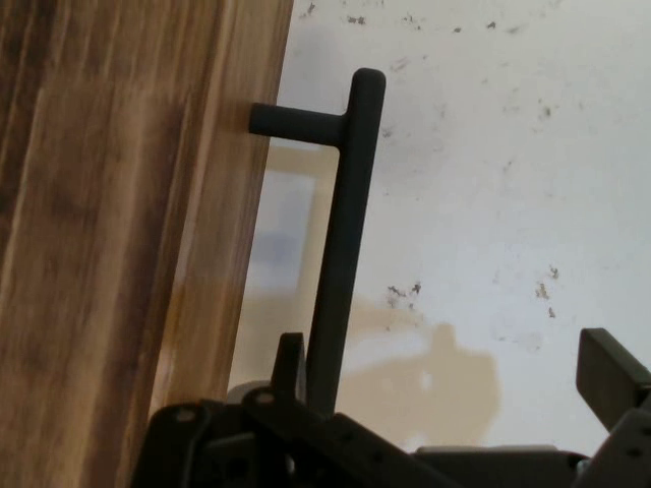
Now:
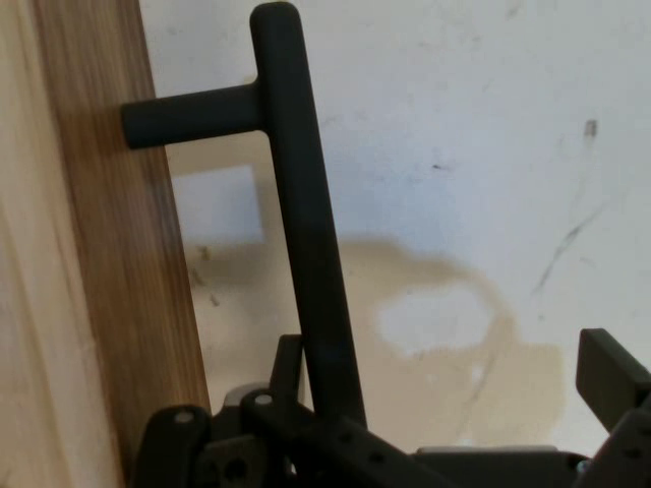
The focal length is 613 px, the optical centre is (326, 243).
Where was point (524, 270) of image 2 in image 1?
out of view
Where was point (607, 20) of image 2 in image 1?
out of view
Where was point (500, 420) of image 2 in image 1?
out of view
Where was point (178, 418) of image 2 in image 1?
on the gripper
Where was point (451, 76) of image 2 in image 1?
out of view
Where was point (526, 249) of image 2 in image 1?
out of view
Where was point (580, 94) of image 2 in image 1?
out of view
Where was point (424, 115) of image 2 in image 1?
out of view
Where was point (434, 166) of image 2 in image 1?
out of view
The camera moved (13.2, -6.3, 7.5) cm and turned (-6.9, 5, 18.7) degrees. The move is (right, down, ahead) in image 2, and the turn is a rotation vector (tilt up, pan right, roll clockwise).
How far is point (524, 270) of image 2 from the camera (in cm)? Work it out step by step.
Same point in image 1: out of view, so can't triangulate
Estimated depth ≈ 25.2 cm
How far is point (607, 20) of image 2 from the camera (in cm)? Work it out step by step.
Same point in image 1: out of view, so can't triangulate
Estimated depth ≈ 24.8 cm
